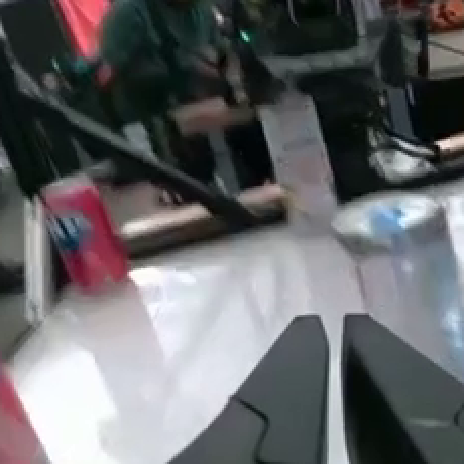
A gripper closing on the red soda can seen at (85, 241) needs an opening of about 6.5 centimeters.
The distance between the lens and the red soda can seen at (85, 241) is 69.9 centimeters.
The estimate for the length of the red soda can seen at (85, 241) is 12.0 centimeters.
